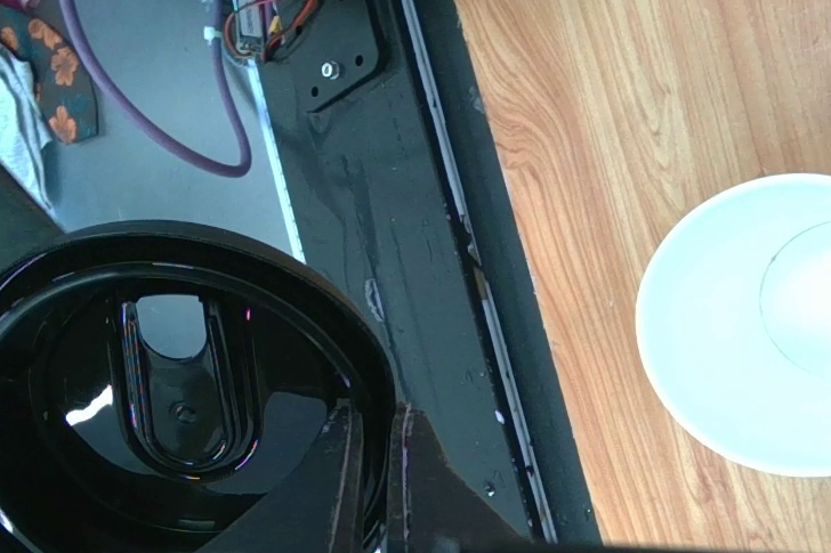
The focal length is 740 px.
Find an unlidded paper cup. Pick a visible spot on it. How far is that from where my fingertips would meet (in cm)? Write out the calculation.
Where the fingertips would meet: at (371, 421), depth ≈ 14.9 cm
Unlidded paper cup: at (807, 320), depth ≈ 28.9 cm
Ahead = object depth − fingertip depth = 28.9 − 14.9 = 14.0 cm
Right of the fingertips ≈ 17.2 cm
Down from the fingertips ≈ -2.3 cm
Straight-line distance = √(ahead² + right² + down²) = √(14.0² + 17.2² + (-2.3)²) = 22.3 cm
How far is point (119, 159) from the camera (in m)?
0.63
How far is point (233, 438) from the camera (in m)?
0.15
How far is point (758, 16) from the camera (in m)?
0.29
